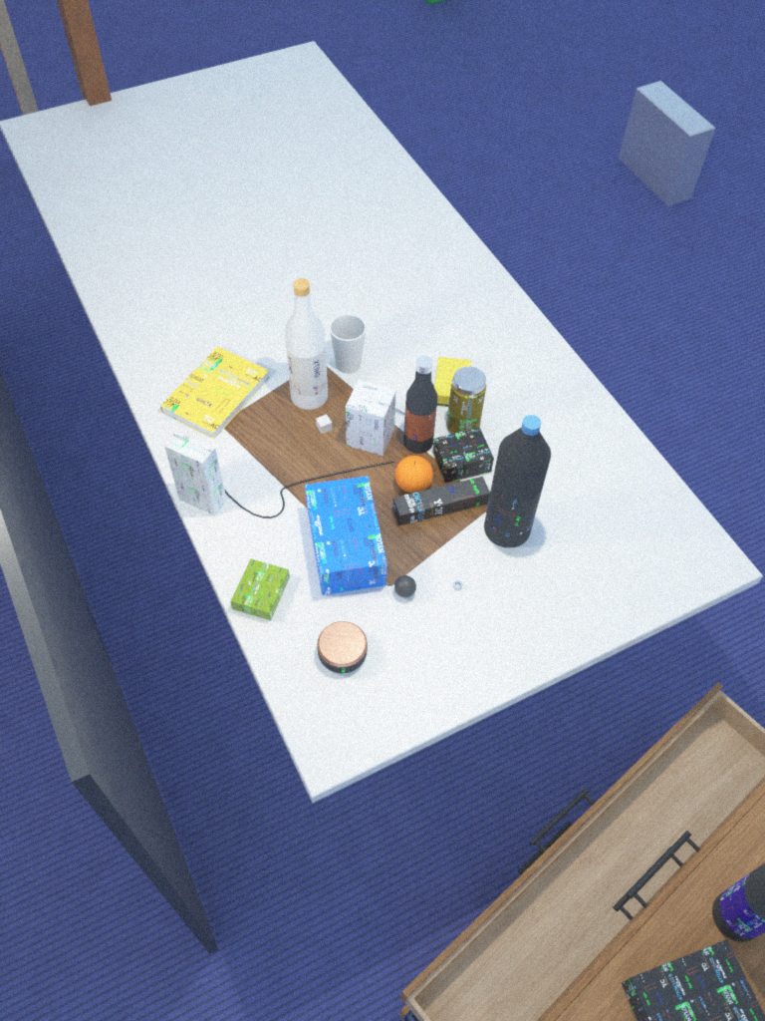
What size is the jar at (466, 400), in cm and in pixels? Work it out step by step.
Physical span ~ 13.1 cm
Edges: (463, 430), (471, 366)
Span in the image = sqrt((471 - 463)**2 + (430 - 366)**2) = 64 px
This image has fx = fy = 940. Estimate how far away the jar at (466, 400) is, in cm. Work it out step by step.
Depth = focal length * physical span / span in the image = 940 * 13.1 / 64 = 192.4 cm
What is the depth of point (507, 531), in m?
1.684
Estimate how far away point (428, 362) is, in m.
1.671
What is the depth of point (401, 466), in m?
1.756
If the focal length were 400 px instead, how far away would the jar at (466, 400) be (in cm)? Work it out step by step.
Depth = focal length * physical span / span in the image = 400 * 13.1 / 64 = 81.9 cm
